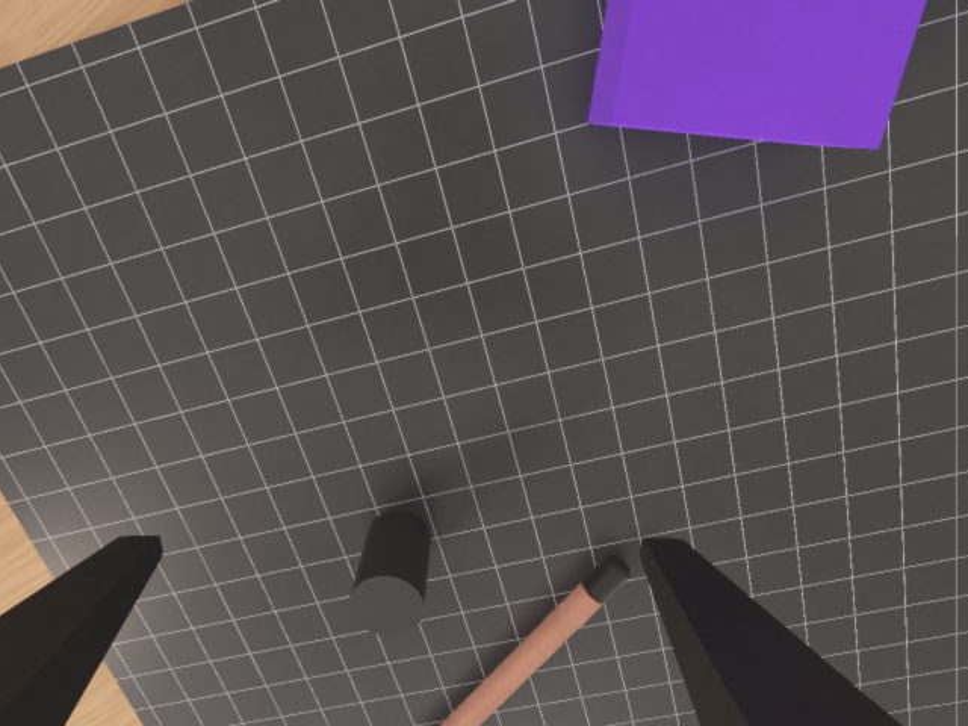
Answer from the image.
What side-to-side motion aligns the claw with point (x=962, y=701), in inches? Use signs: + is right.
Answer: 6.7
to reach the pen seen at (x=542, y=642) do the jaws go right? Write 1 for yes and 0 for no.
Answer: 1
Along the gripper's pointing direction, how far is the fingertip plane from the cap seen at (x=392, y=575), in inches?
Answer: 1.3
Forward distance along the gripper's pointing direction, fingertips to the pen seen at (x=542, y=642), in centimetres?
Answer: 5.1
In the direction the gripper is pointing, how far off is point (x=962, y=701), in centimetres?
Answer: 5.5
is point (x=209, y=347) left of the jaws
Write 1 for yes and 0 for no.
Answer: 1
